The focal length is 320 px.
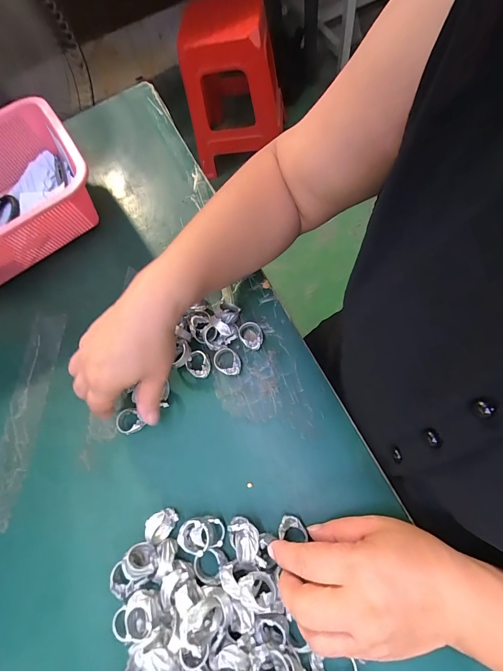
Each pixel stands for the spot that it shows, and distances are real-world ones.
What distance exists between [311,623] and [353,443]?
0.435ft

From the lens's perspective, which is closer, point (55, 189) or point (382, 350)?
point (382, 350)

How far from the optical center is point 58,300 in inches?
16.37

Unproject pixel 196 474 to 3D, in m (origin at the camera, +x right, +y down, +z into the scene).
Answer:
(-0.052, 0.131, 0.299)

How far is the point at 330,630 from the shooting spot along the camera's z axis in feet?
0.63

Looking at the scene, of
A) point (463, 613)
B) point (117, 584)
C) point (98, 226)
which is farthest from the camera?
point (98, 226)

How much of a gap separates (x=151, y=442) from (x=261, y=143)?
142.7cm

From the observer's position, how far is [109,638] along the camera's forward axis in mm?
266

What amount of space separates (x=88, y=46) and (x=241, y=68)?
2.544 ft

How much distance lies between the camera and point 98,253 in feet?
1.41

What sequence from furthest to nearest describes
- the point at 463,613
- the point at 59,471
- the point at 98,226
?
the point at 98,226, the point at 59,471, the point at 463,613

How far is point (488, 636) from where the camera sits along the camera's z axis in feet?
0.62

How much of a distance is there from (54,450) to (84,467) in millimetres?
39

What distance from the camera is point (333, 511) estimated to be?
0.27 metres

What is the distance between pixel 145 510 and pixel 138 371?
14.1 cm

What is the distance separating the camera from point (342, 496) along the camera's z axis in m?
0.27

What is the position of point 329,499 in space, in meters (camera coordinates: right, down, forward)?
(0.067, 0.140, 0.271)

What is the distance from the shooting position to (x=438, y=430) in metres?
0.20

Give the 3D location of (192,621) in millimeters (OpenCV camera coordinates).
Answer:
(-40, 197, 219)

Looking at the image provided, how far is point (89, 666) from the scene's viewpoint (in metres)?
0.26

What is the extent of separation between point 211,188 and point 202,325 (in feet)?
0.68

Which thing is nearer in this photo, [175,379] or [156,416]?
[156,416]

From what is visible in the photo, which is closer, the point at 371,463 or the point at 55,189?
the point at 371,463
